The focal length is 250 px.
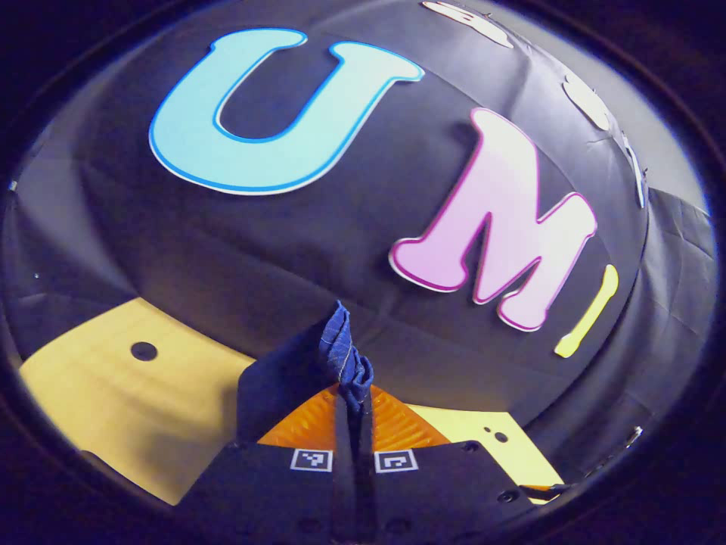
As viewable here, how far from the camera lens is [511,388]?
1.782ft

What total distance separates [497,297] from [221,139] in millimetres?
518

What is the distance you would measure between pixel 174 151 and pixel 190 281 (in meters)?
0.258

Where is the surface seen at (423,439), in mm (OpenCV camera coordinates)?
(24, 72, 69)

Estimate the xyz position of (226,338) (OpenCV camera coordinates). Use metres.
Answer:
(-0.270, 0.148, 0.409)

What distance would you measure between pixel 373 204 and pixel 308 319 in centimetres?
23.5

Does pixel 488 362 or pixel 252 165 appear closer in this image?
pixel 252 165

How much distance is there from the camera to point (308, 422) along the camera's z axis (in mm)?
83

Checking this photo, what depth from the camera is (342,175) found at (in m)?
0.294

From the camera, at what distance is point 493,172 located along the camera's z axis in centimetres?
29.1

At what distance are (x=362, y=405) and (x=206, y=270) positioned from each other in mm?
365

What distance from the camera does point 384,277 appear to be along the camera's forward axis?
362 mm

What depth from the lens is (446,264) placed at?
352 millimetres

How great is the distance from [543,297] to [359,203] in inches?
16.67

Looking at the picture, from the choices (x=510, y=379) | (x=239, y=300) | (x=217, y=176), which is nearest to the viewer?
(x=217, y=176)

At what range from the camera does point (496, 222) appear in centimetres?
32.4

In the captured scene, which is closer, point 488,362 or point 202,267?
point 202,267

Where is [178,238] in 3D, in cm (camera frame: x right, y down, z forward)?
(-30.8, -6.6, 31.6)

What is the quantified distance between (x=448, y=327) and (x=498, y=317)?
0.356 feet

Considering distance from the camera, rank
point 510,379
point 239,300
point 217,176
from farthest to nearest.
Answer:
point 510,379 > point 239,300 > point 217,176

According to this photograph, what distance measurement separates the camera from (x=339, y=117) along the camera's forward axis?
0.249 meters

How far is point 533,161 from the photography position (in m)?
0.280

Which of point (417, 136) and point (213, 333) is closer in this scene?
point (417, 136)
